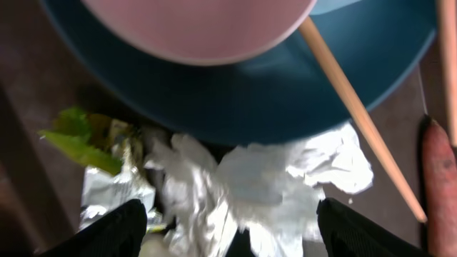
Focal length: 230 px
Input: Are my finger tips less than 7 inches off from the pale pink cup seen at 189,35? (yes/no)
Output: Yes
